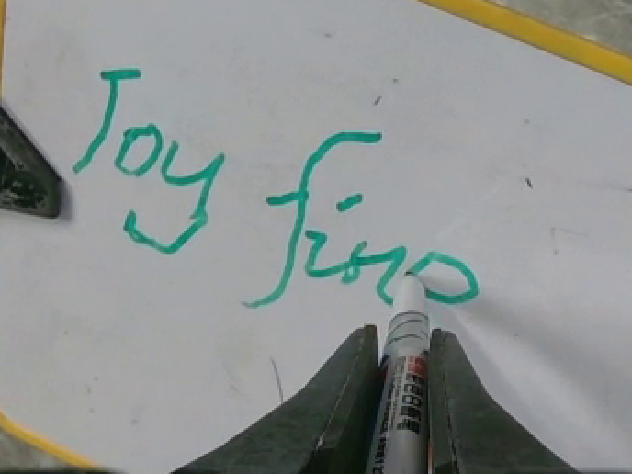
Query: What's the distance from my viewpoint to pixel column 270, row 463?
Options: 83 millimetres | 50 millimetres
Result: 83 millimetres
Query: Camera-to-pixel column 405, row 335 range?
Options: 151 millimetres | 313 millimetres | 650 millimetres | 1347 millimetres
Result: 151 millimetres
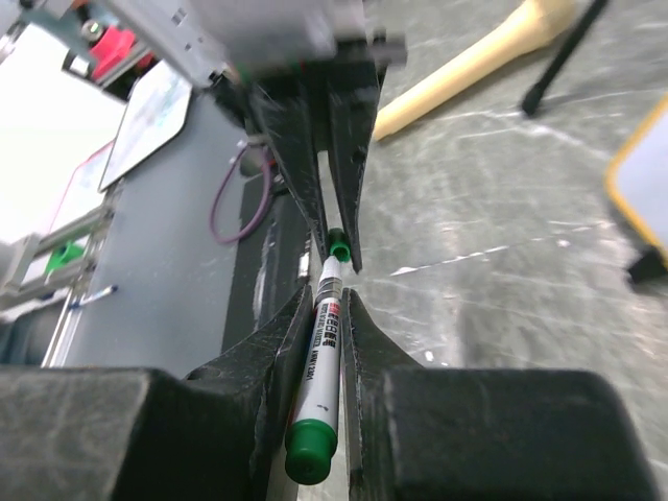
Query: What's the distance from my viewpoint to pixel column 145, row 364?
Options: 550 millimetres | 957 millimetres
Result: 550 millimetres
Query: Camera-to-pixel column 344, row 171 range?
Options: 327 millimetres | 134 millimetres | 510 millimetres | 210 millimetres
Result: 210 millimetres
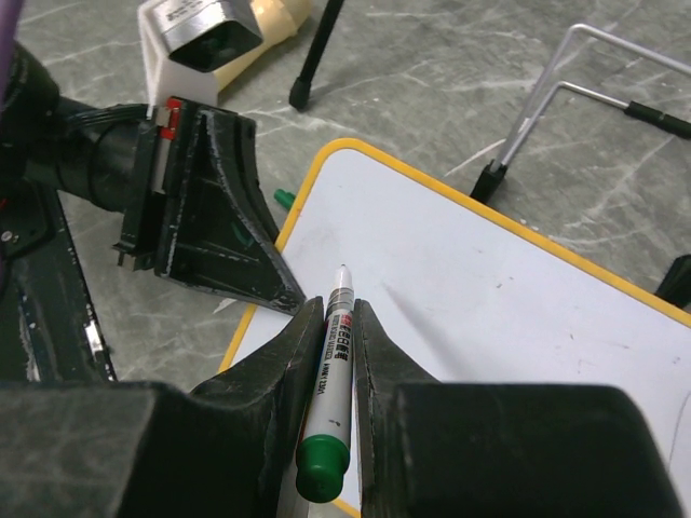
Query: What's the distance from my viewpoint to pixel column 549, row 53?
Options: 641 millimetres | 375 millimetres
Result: 375 millimetres
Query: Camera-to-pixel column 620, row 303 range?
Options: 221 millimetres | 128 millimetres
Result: 221 millimetres
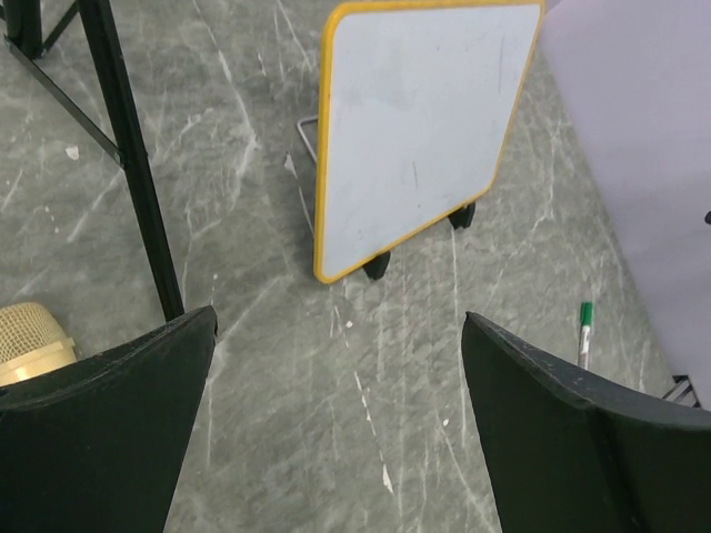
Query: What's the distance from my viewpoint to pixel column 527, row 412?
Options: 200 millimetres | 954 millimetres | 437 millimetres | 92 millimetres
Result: 92 millimetres
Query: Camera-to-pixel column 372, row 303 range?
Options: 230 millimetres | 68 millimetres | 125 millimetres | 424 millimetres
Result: 424 millimetres
